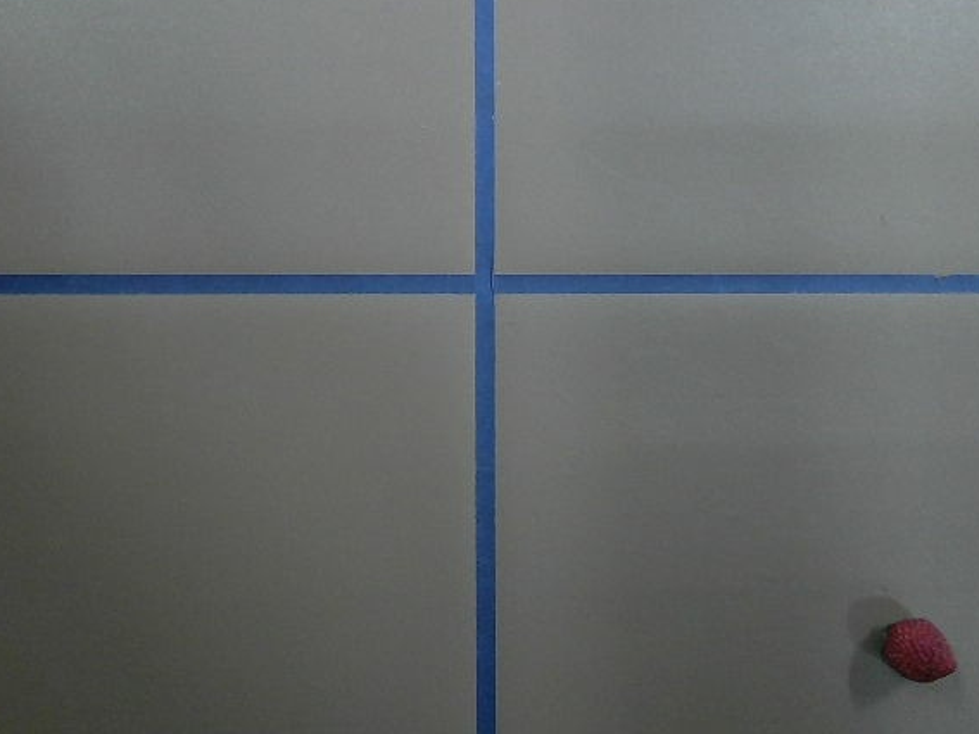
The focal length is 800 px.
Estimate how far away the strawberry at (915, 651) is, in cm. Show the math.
Physical size ≈ 2.9 cm
Opposite edges: (890, 664), (944, 637)
Apparent size = √((944 - 890)² + (664 - 637)²) = 60 px
Distance = focal length · physical size / apparent size = 800 · 2.9 / 60 = 38.7 cm
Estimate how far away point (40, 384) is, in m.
0.40
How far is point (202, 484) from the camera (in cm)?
40.0
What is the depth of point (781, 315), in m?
0.41
